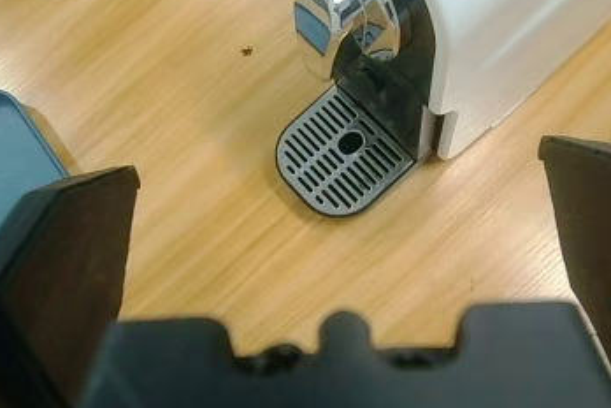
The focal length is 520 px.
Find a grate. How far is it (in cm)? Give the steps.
Location: (336, 153)
Edges: (297, 119), (377, 198)
Span in pixels = √((377 − 297)² + (198 − 119)²) = 112 px
True span ≈ 8.1 cm
Depth = focal length × true span ÷ span in pixels = 520 × 8.1 ÷ 112 = 37.6 cm
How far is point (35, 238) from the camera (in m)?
0.08
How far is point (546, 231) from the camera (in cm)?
36.2
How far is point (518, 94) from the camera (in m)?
0.36
